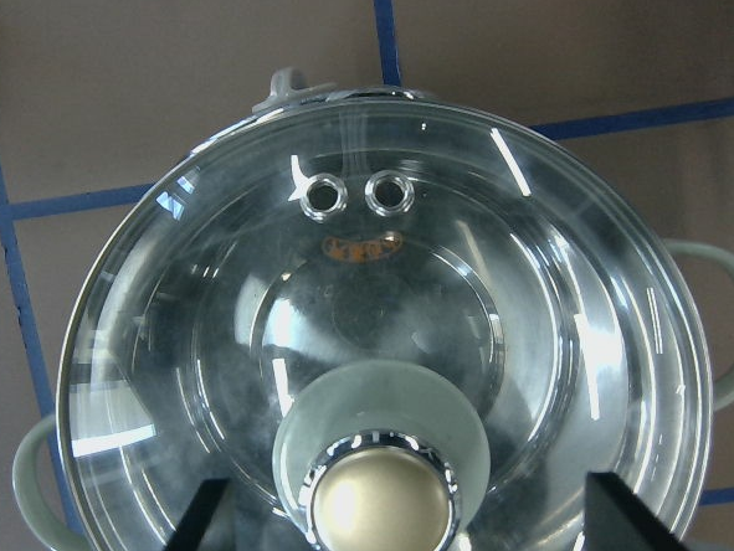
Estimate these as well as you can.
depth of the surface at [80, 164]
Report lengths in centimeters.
around 33.6 cm
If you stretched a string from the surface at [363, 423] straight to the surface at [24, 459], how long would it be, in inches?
around 6.4 in
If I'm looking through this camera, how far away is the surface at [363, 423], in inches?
around 6.5 in
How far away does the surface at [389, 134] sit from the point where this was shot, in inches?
around 8.0 in
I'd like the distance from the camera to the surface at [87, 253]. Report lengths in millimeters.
around 345 mm
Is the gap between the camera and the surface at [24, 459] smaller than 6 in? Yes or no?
no
